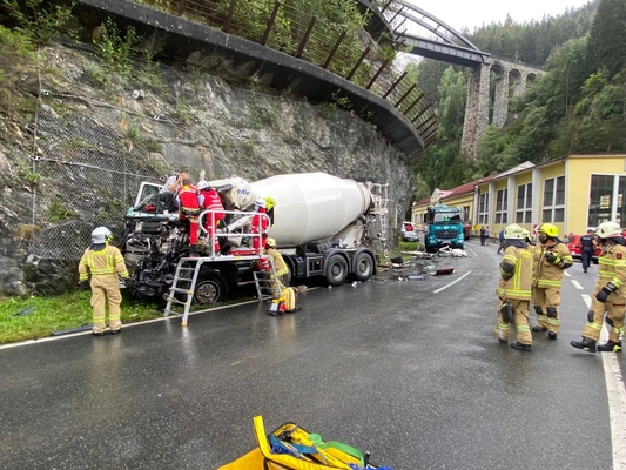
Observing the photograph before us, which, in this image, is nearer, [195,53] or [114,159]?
[114,159]

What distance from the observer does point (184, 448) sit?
9.57 feet

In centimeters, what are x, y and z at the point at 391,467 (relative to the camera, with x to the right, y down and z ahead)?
(52, 153, 268)

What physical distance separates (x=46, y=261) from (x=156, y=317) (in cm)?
262

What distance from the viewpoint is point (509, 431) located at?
3106mm

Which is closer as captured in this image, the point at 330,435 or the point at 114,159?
the point at 330,435

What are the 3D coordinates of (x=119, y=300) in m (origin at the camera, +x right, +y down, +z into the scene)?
(-2.88, 0.97, 6.13)

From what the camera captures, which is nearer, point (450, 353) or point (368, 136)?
point (450, 353)

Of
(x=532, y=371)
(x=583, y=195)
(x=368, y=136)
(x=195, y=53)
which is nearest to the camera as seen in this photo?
(x=532, y=371)

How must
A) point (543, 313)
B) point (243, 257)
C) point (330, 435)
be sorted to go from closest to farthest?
point (330, 435)
point (543, 313)
point (243, 257)

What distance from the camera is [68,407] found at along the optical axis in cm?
359

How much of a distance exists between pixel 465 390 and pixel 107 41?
34.6ft

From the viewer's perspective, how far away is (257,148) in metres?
12.2

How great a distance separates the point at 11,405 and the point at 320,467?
3.09m

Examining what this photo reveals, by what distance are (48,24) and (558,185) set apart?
29.8 metres

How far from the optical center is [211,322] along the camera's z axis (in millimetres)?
6617

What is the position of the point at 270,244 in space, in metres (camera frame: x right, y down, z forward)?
(-0.83, 0.20, 8.03)

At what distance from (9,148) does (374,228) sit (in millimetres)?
10673

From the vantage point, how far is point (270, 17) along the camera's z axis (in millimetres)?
12160

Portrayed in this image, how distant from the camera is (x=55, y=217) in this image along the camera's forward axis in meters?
7.99

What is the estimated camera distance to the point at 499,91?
73721 millimetres

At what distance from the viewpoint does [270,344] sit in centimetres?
539

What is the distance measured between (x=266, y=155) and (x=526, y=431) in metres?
10.5
